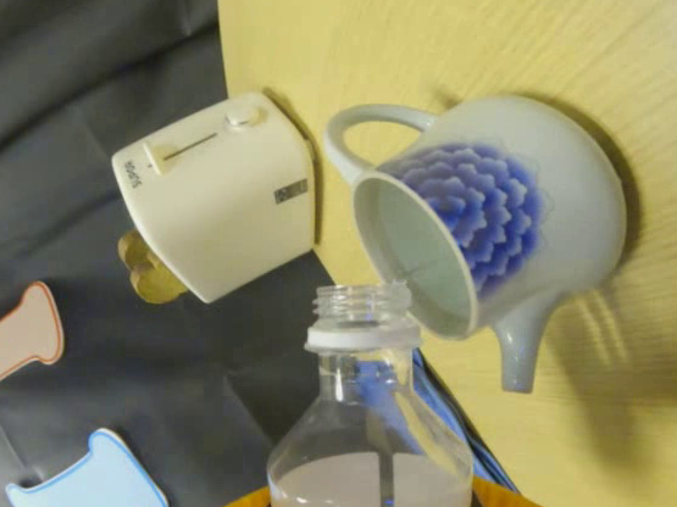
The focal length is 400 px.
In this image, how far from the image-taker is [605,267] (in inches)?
3.86

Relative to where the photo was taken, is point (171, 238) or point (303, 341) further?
point (303, 341)

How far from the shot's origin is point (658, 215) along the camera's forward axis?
0.092 metres

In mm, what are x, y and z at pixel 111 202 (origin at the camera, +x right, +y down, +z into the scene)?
(-400, -117, 606)

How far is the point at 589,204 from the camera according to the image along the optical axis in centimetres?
8.9

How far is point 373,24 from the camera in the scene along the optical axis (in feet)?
0.546

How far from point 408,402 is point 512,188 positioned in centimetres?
6.8

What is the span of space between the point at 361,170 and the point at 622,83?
88 mm

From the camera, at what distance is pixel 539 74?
0.106 meters

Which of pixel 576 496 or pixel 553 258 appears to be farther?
pixel 576 496

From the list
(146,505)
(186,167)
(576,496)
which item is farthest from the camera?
(146,505)

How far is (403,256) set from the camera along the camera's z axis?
13.4 cm

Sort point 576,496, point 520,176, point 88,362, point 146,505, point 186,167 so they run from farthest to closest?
point 88,362 > point 146,505 > point 186,167 > point 576,496 > point 520,176

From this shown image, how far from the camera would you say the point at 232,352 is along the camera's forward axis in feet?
1.634

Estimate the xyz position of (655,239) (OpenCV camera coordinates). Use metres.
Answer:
(0.102, -0.011, 0.096)

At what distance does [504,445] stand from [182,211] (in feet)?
1.227

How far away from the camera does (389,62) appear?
175mm

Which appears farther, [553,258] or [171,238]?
[171,238]

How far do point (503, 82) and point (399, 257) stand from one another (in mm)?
86

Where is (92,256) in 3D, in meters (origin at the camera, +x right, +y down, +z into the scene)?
(-0.408, -0.012, 0.557)

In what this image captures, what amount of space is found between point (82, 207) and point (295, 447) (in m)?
0.707

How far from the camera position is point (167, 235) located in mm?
313

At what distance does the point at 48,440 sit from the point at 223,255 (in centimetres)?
45.3
